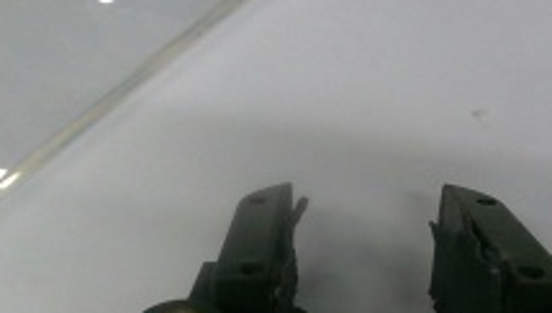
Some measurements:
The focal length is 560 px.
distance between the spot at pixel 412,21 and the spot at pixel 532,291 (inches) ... 4.3
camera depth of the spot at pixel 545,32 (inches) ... 6.2
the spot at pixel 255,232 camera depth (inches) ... 3.4
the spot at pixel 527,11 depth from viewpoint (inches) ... 6.3
